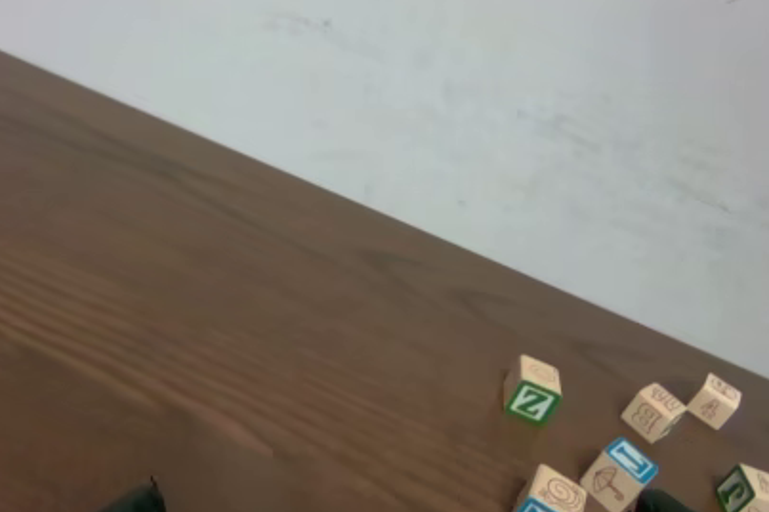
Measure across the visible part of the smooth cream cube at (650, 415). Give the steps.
Real size ≈ 3.7 cm
Endpoints: (637, 432), (669, 394)
Apparent size = √((669 - 637)² + (432 - 394)²) = 50 px
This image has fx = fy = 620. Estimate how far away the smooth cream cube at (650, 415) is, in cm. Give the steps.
Depth = focal length × real size / apparent size = 620 × 3.7 / 50 = 45.9 cm
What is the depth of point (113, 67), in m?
0.588
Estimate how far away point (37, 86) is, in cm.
56.0
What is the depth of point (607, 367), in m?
0.531
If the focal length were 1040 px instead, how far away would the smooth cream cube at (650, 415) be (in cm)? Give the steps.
Depth = focal length × real size / apparent size = 1040 × 3.7 / 50 = 77.0 cm
